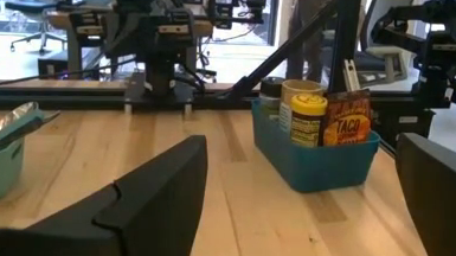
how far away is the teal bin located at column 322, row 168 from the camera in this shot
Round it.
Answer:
47 centimeters.
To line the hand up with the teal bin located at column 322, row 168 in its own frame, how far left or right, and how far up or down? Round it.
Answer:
Right 5 centimeters, down 20 centimeters.
